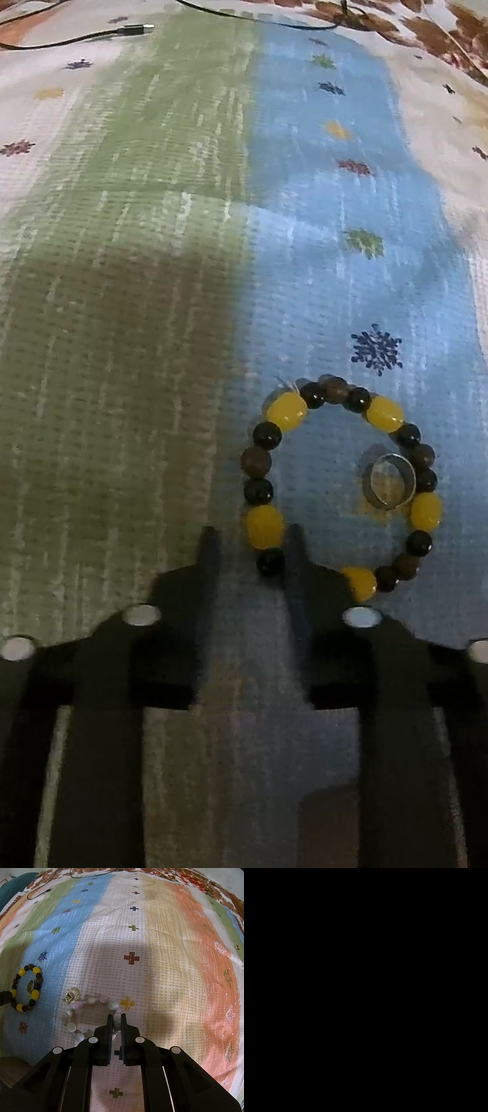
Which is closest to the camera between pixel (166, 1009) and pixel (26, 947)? pixel (166, 1009)
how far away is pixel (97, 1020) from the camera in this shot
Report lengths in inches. around 4.8 inches
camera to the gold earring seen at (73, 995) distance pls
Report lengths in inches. around 5.1 inches
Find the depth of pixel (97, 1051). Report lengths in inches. around 2.7 inches
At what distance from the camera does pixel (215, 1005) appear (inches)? around 5.2 inches
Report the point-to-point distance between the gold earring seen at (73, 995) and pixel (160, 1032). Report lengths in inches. around 4.3 inches
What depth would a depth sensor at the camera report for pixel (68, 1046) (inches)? around 4.4 inches
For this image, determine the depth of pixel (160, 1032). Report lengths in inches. around 4.7 inches
